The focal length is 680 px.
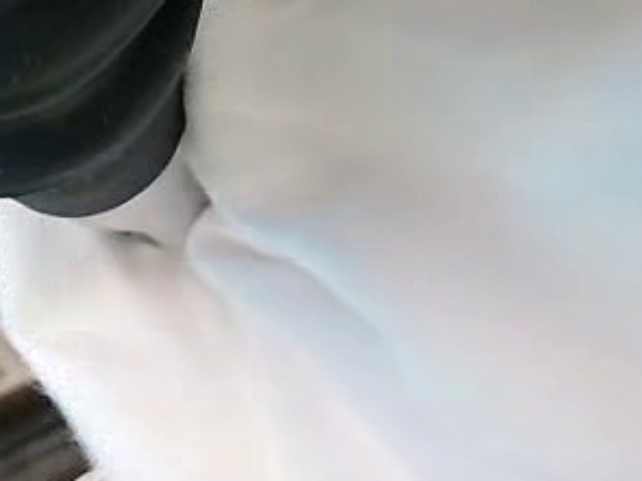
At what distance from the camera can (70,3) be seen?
0.246 ft

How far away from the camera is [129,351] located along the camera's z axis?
0.316ft

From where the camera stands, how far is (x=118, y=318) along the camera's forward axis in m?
0.097

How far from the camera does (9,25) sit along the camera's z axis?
0.250 feet

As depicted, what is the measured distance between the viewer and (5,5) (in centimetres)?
7.2
